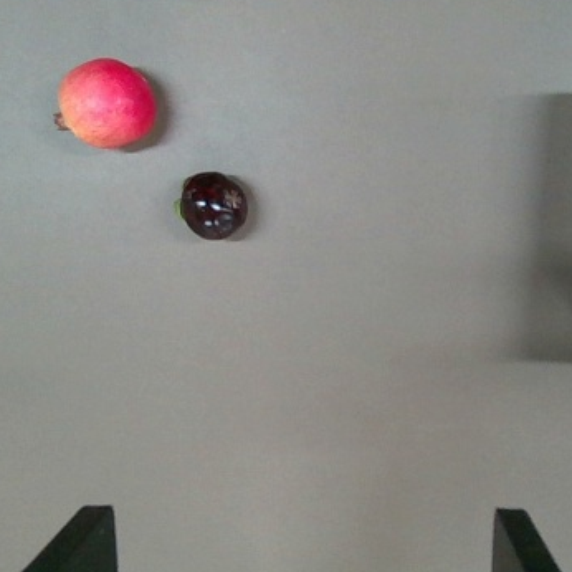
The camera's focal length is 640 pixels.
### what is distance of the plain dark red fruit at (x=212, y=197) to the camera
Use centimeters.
Approximately 56.0cm

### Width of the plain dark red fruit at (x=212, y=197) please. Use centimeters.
Approximately 5.8cm

